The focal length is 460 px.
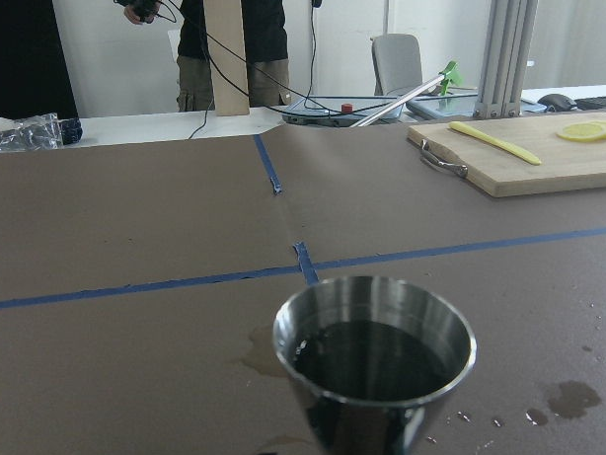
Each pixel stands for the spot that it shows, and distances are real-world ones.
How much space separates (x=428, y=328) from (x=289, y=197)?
1.195 ft

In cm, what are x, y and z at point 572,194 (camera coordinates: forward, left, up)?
(47.3, -27.8, 3.4)

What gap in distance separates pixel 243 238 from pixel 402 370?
0.937 ft

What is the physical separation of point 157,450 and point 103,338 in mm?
100

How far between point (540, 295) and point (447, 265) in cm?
6.7

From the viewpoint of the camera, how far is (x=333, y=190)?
1.635 feet

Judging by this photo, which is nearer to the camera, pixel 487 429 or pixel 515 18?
pixel 487 429

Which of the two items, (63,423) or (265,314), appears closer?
(63,423)

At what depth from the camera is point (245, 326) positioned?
0.299 m

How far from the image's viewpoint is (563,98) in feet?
4.058

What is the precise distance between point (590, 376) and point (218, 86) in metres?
1.149

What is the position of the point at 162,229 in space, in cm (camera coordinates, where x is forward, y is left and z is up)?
(42.7, 13.1, -0.2)

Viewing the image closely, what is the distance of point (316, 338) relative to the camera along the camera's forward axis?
135mm

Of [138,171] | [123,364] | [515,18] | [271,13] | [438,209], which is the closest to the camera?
[123,364]

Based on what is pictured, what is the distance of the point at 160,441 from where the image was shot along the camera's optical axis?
0.730ft

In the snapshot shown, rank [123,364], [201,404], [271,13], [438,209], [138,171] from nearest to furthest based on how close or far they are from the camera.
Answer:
[201,404] < [123,364] < [438,209] < [138,171] < [271,13]

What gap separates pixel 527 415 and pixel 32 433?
0.250 metres

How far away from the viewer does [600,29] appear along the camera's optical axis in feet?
7.311

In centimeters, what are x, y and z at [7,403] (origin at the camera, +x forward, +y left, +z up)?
(24.7, 16.1, -9.6)

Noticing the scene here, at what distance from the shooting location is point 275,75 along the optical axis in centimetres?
162.0

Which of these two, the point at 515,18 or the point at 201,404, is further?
the point at 515,18

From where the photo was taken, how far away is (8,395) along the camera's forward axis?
0.827 feet

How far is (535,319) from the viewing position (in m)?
0.297
